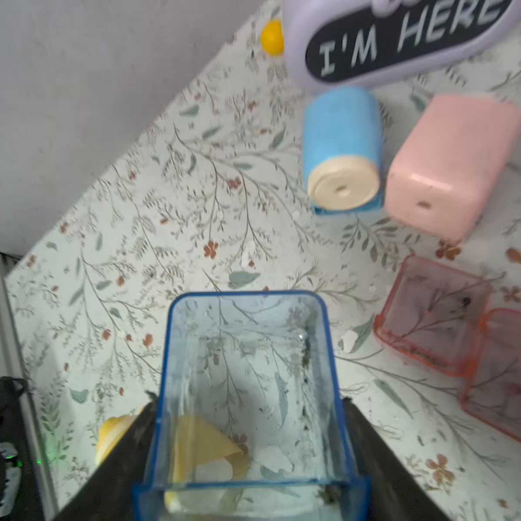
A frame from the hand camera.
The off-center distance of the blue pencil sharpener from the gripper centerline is 5.8cm right.
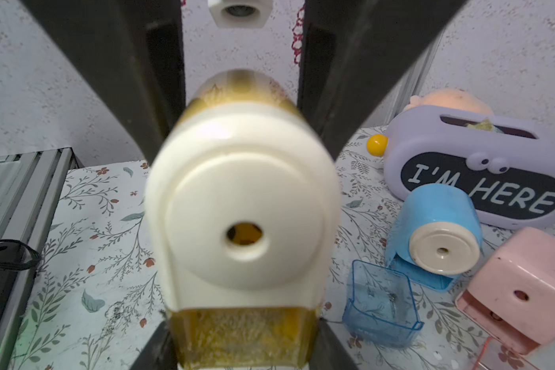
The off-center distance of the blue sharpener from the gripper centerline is 16.1cm right.
